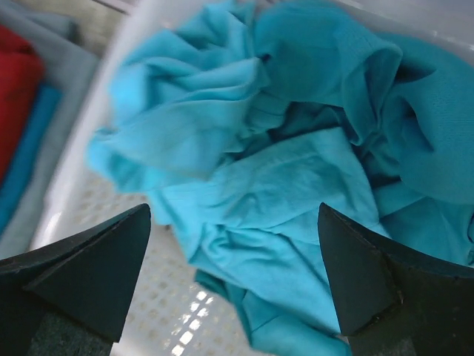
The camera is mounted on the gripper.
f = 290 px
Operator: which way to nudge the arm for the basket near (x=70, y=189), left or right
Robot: Left.
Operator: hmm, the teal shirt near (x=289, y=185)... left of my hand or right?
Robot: Right.
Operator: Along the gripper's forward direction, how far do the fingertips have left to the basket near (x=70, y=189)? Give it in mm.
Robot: 39 mm.
